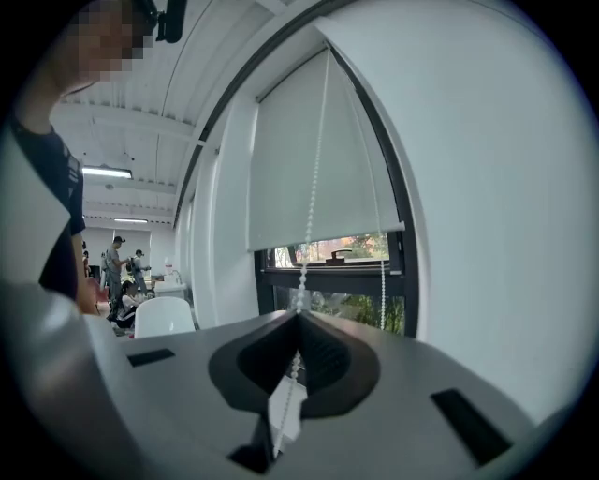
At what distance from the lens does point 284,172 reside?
24.25 inches

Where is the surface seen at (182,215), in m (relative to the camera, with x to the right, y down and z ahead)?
(-2.647, -0.593, 2.589)

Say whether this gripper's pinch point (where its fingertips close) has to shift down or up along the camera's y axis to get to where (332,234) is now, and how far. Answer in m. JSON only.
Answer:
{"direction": "up", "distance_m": 0.075}

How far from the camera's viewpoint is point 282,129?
65.9cm

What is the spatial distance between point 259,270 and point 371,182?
70.6 centimetres

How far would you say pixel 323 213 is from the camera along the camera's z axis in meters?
0.471

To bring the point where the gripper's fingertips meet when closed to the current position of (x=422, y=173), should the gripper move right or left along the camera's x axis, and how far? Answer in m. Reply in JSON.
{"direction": "right", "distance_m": 0.168}

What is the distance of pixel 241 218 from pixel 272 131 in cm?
55.9

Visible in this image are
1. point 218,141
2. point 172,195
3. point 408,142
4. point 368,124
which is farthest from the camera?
point 172,195

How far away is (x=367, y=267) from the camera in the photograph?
17.57 inches

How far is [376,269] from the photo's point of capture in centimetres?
41.7

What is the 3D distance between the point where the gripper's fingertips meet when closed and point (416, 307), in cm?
39.4

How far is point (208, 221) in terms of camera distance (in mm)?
1350

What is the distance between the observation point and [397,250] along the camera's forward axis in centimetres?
37.3

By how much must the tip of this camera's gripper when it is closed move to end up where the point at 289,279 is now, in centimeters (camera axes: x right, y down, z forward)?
(-4.9, 13.3, 56.4)

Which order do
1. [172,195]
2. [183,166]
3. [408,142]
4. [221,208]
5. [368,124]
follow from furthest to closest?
1. [172,195]
2. [183,166]
3. [221,208]
4. [368,124]
5. [408,142]

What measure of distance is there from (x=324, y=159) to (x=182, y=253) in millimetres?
3219

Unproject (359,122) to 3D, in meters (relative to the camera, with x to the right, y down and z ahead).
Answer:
(0.207, -0.420, 0.388)

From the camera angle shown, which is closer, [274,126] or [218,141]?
[274,126]

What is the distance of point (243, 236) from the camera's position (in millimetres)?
764

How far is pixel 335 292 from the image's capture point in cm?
51.3

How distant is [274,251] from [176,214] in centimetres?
452.0

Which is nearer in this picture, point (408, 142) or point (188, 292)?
point (408, 142)

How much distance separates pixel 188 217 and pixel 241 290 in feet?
9.372

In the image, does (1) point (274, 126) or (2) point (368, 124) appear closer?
(2) point (368, 124)

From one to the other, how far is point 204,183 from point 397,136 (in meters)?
1.801

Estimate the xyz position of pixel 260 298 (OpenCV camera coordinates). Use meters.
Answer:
(-0.242, 0.341, 0.793)
